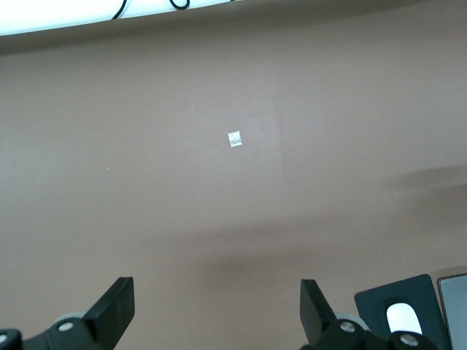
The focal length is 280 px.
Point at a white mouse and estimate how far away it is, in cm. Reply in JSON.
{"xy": [403, 317], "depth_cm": 57.3}
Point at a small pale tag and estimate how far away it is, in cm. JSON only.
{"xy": [233, 139], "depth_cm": 59.2}
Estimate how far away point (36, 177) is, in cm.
61.2
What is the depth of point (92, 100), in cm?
60.2
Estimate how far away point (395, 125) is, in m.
0.575
